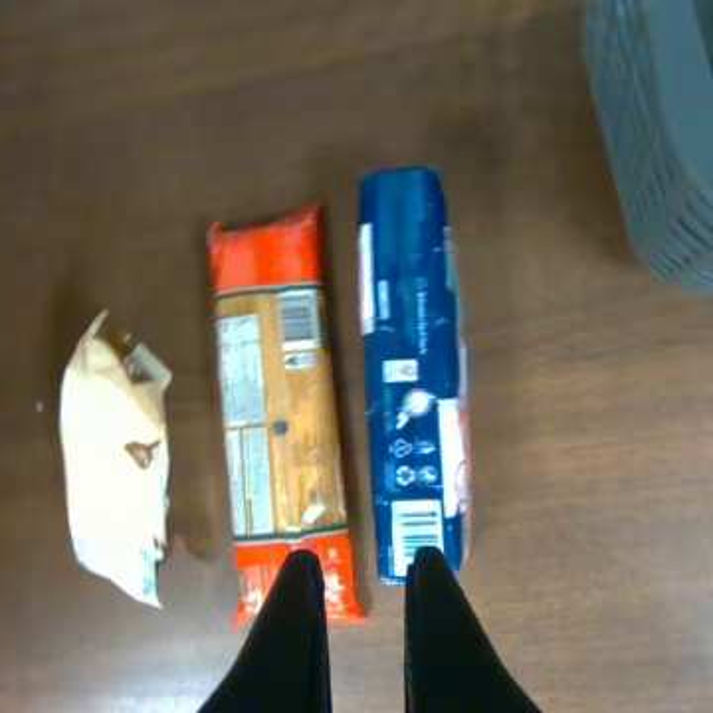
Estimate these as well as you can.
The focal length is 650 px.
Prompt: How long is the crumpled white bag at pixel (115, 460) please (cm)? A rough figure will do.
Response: 21

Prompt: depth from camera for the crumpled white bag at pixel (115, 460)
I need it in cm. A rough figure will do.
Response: 46

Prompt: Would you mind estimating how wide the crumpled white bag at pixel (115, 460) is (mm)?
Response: 74

